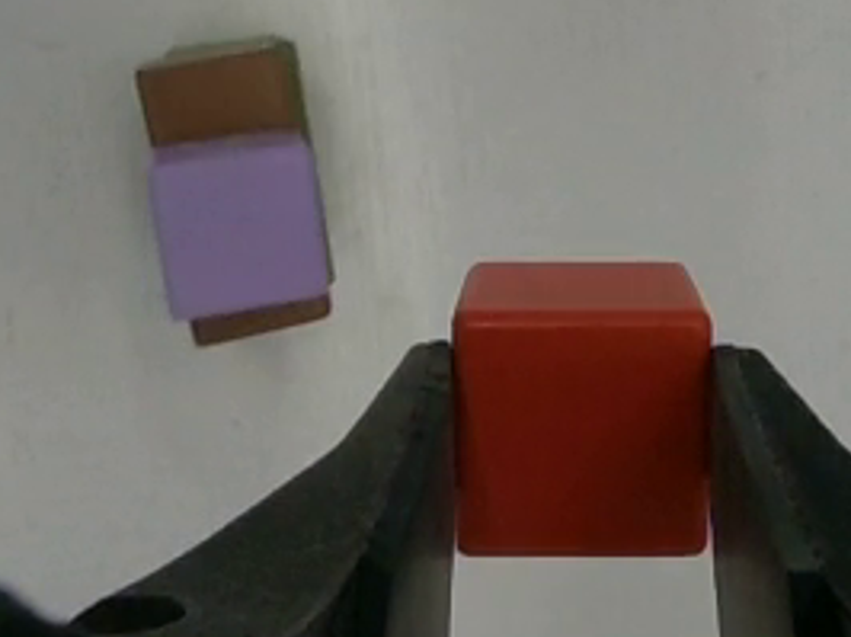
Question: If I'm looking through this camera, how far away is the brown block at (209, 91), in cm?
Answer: Around 26.1 cm.

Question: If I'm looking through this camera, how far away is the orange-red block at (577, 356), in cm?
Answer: Around 14.0 cm.

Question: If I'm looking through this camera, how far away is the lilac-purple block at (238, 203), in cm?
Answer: Around 24.8 cm.

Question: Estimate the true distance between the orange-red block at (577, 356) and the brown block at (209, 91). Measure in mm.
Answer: roughly 150 mm

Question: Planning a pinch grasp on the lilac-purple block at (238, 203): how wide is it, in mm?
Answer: About 32 mm.

